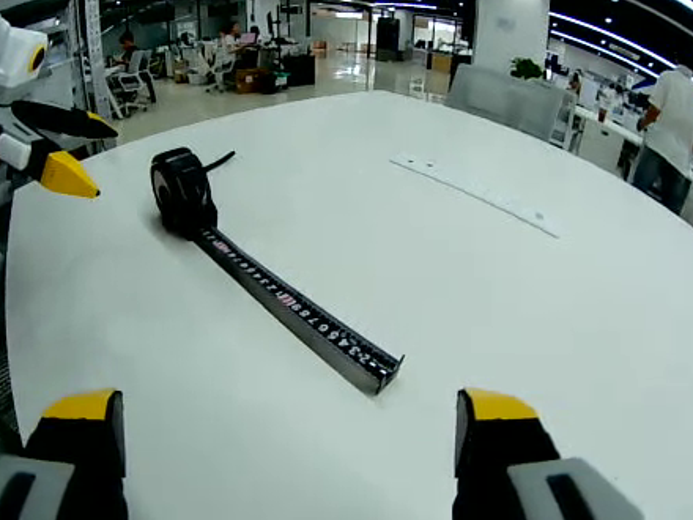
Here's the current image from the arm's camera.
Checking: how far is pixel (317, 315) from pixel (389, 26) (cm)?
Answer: 634.3 centimeters.
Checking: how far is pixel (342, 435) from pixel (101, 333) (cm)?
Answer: 20.3 centimeters.
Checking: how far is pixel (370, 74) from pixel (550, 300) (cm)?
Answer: 565.7 centimeters.
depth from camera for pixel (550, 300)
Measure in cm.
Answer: 29.9 centimeters.
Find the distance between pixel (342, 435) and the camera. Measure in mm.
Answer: 187 millimeters.
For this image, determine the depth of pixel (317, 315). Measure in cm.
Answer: 24.8 centimeters.
